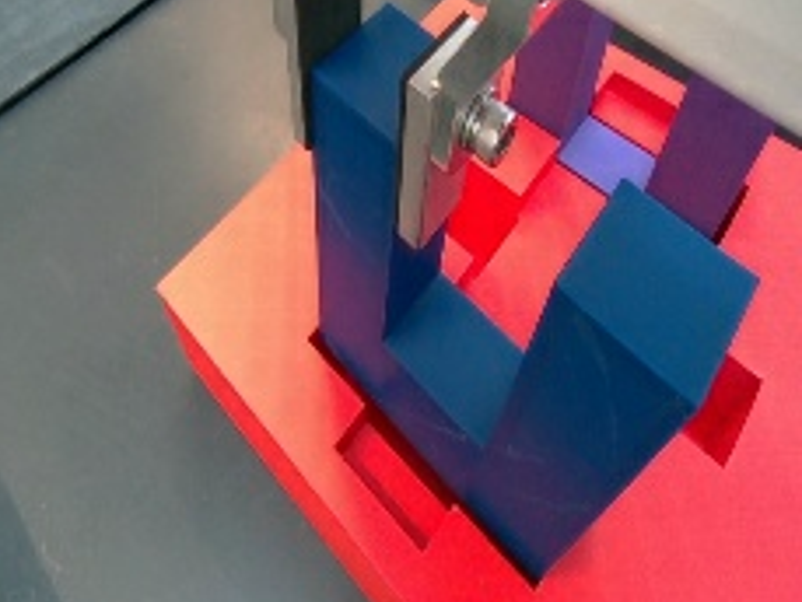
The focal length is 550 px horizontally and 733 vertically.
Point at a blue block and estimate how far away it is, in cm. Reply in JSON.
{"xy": [632, 337], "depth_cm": 10.7}
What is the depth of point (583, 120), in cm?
27.1
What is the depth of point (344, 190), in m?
0.158
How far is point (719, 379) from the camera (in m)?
0.209
